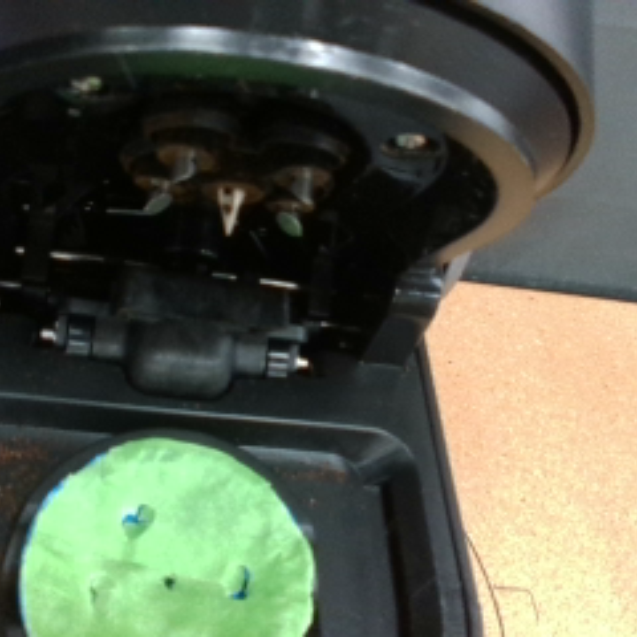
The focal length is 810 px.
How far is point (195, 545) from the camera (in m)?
0.149
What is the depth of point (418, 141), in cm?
12.5
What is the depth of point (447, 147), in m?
0.126
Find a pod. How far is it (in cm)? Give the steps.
Location: (165, 550)
Endpoints: (14, 534), (306, 534)
Size in the image = 306 - 14 = 292 px
Real size ≈ 5.4 cm
Distance from the camera = focal length × real size / size in the image = 810 × 5.4 / 292 = 15.0 cm
